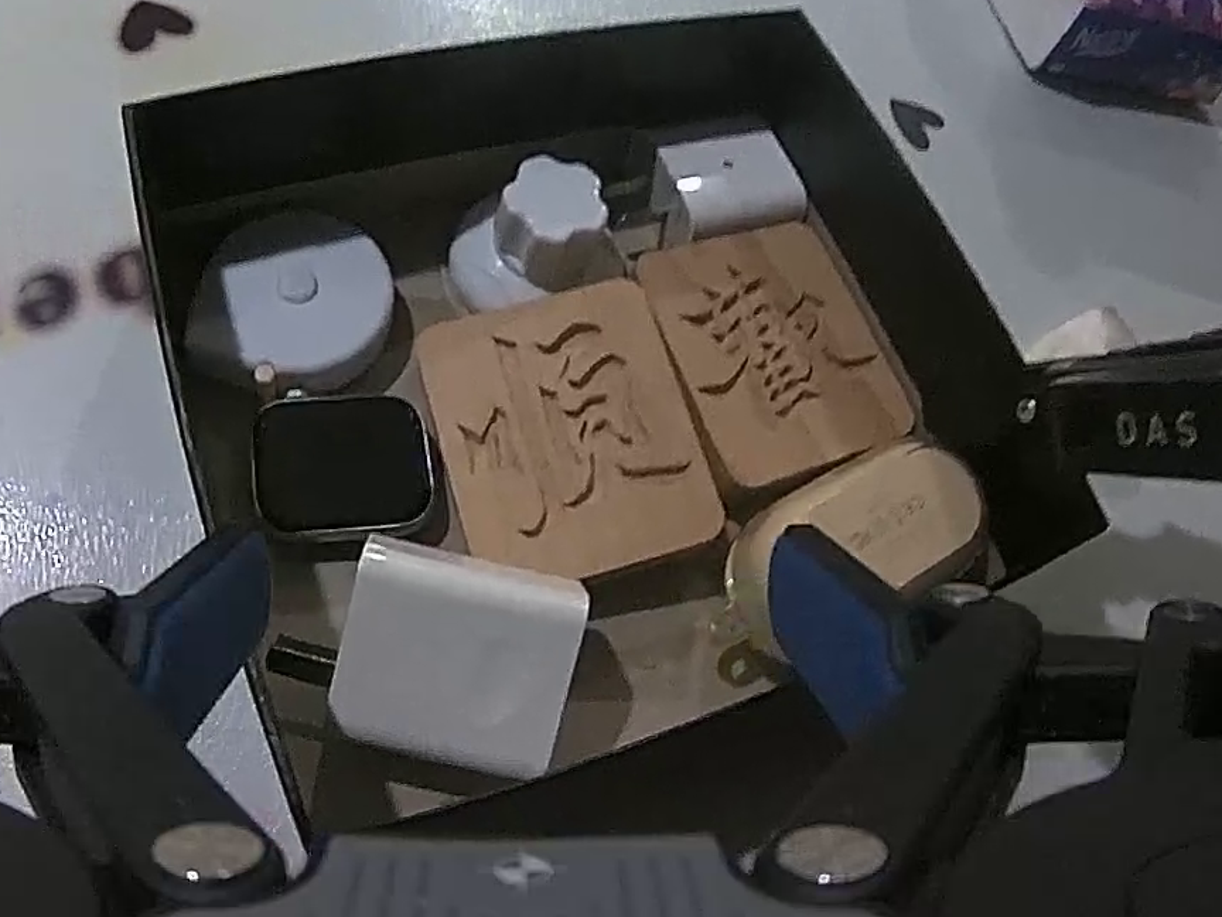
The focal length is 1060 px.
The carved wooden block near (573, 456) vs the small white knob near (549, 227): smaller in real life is the small white knob.
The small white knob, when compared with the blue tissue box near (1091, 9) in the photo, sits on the left.
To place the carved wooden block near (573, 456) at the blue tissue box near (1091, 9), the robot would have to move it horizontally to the right in the image.
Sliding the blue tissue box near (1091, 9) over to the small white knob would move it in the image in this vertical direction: down.
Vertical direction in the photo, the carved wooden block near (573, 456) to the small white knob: up.
